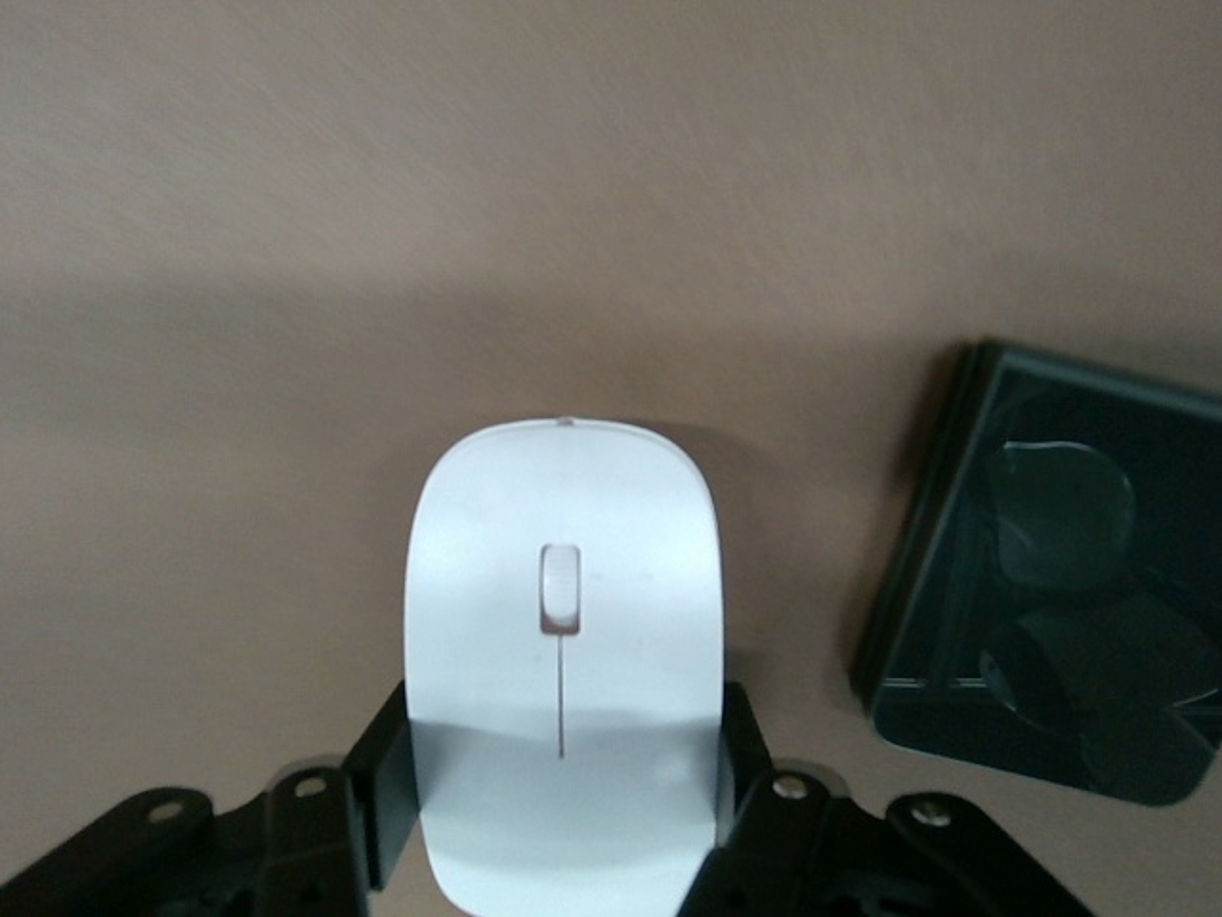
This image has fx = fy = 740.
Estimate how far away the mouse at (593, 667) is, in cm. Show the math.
True span ≈ 5.8 cm
Edges: (405, 667), (722, 667)
Span in pixels = 722 − 405 = 317 px
Distance from the camera = focal length × true span / span in pixels = 740 × 5.8 / 317 = 13.5 cm
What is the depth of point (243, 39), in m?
0.138
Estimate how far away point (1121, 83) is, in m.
0.132
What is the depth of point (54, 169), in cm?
14.5
